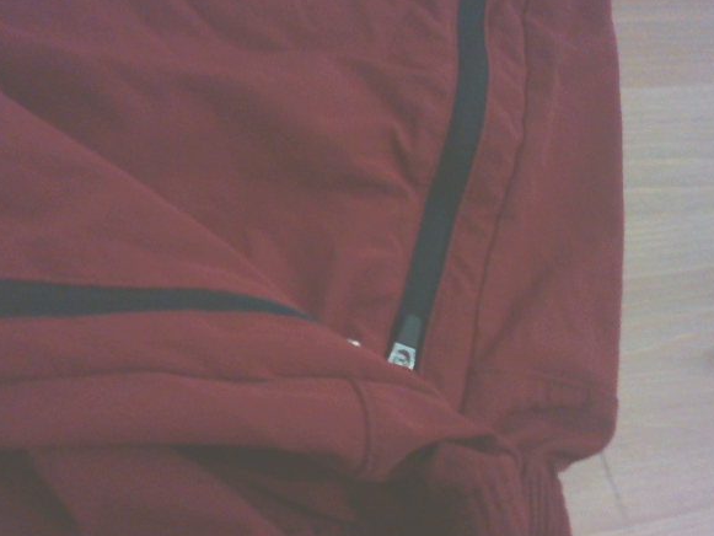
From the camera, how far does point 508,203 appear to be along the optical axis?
24.4 centimetres

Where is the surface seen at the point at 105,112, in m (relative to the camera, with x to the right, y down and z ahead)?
(-0.074, -0.046, 0.218)

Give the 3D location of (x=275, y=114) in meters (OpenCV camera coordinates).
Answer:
(-0.025, -0.047, 0.227)

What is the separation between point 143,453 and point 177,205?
0.073m

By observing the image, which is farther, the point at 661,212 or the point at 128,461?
the point at 661,212

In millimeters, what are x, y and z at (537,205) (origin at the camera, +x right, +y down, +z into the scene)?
(59, -20, 247)

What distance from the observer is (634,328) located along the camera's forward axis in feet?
0.797

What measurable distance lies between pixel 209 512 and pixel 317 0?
0.164m

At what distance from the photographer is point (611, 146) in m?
0.257

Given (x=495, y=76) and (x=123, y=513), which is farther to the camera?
(x=495, y=76)

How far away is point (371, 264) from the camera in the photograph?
0.225m

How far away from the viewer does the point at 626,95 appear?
270 mm

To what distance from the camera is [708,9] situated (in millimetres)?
290

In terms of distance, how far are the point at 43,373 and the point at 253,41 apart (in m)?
0.123

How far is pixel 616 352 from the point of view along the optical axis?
0.762 ft

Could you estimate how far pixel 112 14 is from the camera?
23.1 cm

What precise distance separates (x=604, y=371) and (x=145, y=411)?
13.6 cm

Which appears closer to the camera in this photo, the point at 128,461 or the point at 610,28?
the point at 128,461

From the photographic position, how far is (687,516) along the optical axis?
0.227m

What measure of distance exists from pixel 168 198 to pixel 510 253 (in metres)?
0.108

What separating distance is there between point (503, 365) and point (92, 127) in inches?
5.51
